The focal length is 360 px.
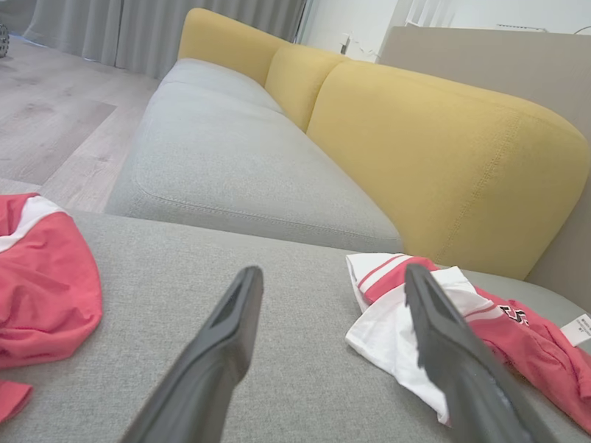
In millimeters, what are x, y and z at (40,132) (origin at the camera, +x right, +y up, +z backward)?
(-994, 349, -1503)

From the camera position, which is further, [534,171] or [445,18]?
[445,18]

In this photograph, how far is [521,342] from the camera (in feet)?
0.97

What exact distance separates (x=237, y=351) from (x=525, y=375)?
338mm

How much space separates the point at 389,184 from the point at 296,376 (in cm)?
72.8

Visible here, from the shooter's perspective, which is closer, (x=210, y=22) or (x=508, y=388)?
(x=508, y=388)

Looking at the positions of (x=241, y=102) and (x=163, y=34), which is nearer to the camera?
(x=241, y=102)

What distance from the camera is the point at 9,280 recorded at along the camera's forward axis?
22.1 centimetres

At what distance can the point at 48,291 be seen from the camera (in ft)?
0.83

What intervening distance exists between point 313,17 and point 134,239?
318.7 cm

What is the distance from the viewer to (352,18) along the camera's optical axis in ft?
7.31

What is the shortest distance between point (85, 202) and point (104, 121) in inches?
35.34

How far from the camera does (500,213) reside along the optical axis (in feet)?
2.25

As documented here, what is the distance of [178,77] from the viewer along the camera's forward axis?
64.62 inches

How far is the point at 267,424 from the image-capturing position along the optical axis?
0.717 feet

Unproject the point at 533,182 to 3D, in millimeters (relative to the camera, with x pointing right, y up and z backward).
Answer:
(468, 78, -667)

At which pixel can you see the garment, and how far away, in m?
(522, 332), 0.298 m

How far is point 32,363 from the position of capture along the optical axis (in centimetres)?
21.2
